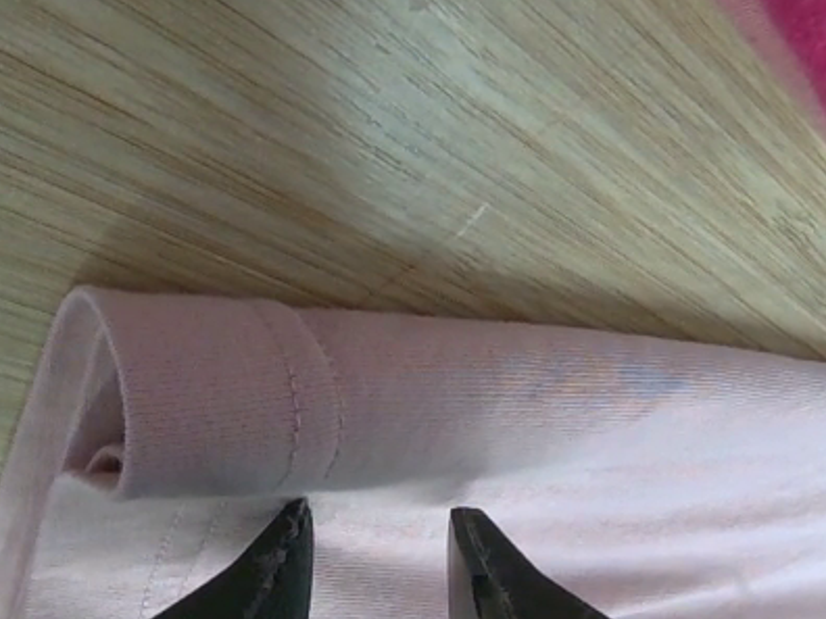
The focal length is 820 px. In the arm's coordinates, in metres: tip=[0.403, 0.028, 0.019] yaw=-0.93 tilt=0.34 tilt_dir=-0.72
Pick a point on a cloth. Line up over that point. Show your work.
Cloth: at (708, 492)
Going straight down, the gripper lands at: (382, 511)
Gap right in the picture ≈ 0.076 m
Gap up in the picture ≈ -0.025 m (as if seen from straight overhead; perspective puts the point's pixel above the landing spot)
Picture right, in the arm's axes = (cos(yaw), sin(yaw)) = (cos(-0.93), sin(-0.93)) = (0.598, -0.802)
Picture up, in the arm's axes = (-sin(yaw), cos(yaw)) = (0.802, 0.598)
Move = gap right × picture right + gap up × picture up = 0.076 × (0.598, -0.802) + (-0.025) × (0.802, 0.598) = (0.025, -0.076) m
Target = tip + move = (0.403, 0.028) + (0.025, -0.076) = (0.428, -0.048) m
Distance to move = √(0.025² + (-0.076)²) = 0.080 m
Lined up before the move (within 0.02 m)? 0.080 ≥ 0.02, so no
